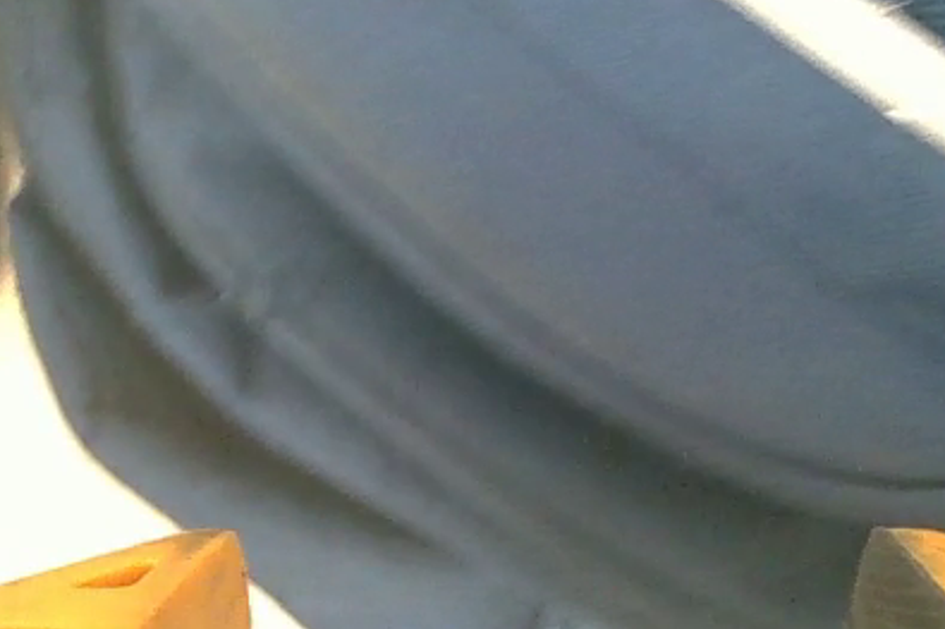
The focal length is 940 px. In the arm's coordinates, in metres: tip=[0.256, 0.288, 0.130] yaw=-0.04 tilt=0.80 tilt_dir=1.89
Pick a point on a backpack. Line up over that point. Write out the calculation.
Backpack: at (584, 104)
Going straight down, the gripper lands at: (675, 566)
Gap right in the image ≈ -0.006 m
Gap up in the image ≈ 0.063 m
Image right, in the arm's axes = (cos(yaw), sin(yaw)) = (cos(-0.04), sin(-0.04)) = (0.999, -0.040)
Image up, in the arm's axes = (-sin(yaw), cos(yaw)) = (0.040, 0.999)
Move = gap right * image right + gap up * image up = -0.006 * (0.999, -0.040) + 0.063 * (0.040, 0.999) = (-0.003, 0.063) m
Target = tip + move = (0.256, 0.288) + (-0.003, 0.063) = (0.253, 0.351) m
Distance to move = sqrt((-0.003)^2 + 0.063^2) = 0.063 m
Lined up to begin with (within 0.02 m)? 0.063 >= 0.02, so no
